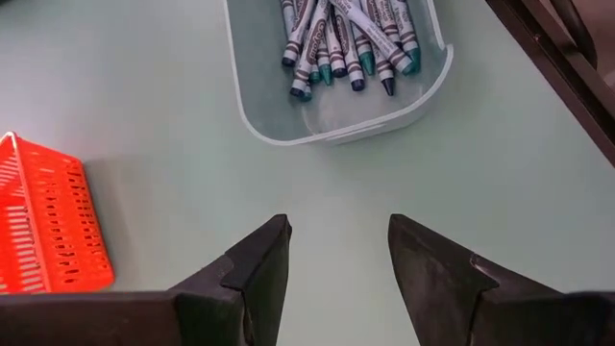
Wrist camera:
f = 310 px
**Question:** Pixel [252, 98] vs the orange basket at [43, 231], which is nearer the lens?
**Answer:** pixel [252, 98]

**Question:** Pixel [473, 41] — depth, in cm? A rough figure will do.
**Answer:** approximately 17 cm

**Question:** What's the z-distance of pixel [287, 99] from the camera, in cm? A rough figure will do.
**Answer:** approximately 20 cm

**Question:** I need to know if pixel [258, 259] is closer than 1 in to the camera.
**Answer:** no

